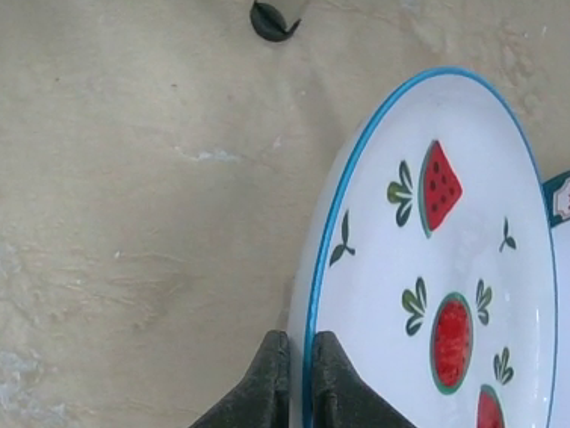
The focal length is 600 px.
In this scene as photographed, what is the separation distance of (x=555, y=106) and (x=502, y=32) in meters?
0.05

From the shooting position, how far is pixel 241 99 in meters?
0.29

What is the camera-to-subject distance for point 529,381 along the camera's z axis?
240 millimetres

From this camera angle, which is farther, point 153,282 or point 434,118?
point 153,282

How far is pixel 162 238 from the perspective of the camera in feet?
0.88

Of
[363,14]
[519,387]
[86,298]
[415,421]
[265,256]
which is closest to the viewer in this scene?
[415,421]

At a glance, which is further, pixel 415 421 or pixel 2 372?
pixel 2 372

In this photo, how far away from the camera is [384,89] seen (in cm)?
30.5

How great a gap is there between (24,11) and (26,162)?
0.215 ft

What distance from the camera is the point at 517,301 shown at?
237 mm

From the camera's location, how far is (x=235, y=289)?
0.893 ft

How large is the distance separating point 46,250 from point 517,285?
0.649 feet

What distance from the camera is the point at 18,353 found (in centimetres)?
24.6

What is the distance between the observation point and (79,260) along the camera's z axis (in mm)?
257

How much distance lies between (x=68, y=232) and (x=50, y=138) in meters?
0.04

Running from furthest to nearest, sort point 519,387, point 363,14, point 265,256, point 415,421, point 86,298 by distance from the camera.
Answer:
point 363,14, point 265,256, point 86,298, point 519,387, point 415,421

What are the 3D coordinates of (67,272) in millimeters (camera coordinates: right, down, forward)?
(-93, 26, 255)

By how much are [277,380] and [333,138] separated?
0.20 m

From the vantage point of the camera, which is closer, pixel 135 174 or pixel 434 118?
pixel 434 118

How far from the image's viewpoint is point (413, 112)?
186 millimetres

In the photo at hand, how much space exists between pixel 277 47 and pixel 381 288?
155 millimetres

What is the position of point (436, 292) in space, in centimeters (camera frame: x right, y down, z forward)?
(5.2, 2.7, 20.0)

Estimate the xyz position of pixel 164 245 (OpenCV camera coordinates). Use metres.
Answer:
(-0.054, 0.015, 0.267)
